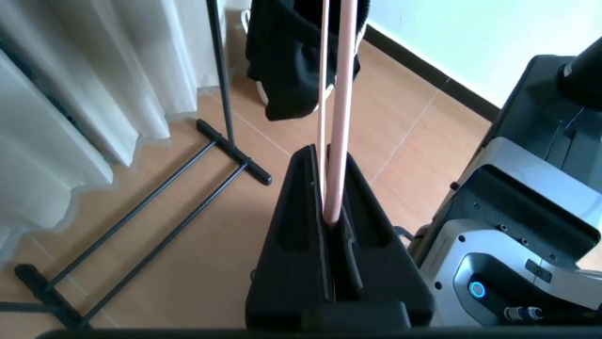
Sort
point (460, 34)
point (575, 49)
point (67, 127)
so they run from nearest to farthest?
point (67, 127), point (575, 49), point (460, 34)

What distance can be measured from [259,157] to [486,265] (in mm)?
968

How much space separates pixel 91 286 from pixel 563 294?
114.6 cm

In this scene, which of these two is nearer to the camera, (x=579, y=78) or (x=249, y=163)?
(x=579, y=78)

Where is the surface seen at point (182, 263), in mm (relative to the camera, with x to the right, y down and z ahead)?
(-384, 308, 1010)

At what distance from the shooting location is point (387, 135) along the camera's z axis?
1.329m

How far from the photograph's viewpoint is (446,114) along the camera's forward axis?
1424mm

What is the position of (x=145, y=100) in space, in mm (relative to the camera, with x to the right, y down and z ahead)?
(-477, -217, 946)

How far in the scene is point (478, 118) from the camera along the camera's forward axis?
1.439 m

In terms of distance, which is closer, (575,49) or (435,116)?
(575,49)

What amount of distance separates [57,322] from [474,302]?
1.123m

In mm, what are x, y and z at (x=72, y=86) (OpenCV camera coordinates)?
(-573, -213, 768)

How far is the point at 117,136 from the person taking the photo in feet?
3.255

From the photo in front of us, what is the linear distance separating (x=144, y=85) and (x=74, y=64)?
0.677ft

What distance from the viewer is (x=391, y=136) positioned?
133.0 centimetres

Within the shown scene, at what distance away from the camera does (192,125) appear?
4.089ft

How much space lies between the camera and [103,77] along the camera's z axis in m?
0.813

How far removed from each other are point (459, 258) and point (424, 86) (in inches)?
52.46

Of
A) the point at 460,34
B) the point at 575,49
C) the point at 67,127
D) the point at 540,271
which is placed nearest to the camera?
the point at 540,271

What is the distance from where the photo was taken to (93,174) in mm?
1000

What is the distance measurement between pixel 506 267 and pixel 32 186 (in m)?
1.137

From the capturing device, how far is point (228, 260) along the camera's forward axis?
102.8 cm

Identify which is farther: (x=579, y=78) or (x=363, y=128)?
(x=363, y=128)
